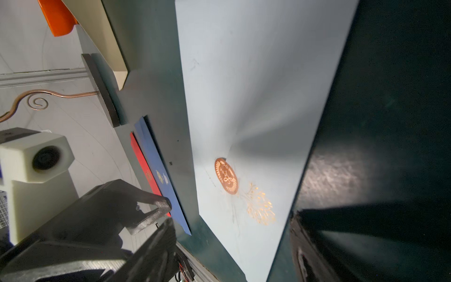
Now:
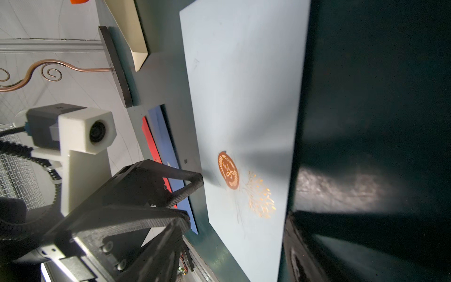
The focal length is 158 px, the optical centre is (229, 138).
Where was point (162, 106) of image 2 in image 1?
[145, 117]
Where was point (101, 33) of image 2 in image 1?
[85, 61]
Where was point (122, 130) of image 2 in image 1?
[111, 150]
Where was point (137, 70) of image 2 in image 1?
[120, 89]
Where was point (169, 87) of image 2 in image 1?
[149, 99]
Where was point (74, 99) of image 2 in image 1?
[60, 125]
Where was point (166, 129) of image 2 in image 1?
[151, 138]
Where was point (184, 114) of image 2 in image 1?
[164, 120]
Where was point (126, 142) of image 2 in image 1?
[117, 163]
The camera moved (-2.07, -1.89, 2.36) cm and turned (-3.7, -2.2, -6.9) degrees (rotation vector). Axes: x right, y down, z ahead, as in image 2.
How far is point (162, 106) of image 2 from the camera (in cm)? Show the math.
In image 1: (145, 117)
Lens distortion: small
Corrected for the turn = (145, 117) rotated by (3.7, 2.2, 6.9) degrees = (155, 97)
Disparity in y = 97 - 106 = -9 px, too small to triangulate
Depth: about 23.9 cm
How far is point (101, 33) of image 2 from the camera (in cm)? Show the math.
In image 1: (85, 61)
Lens distortion: small, but non-square pixels can throw off triangulation
Depth: about 42.2 cm
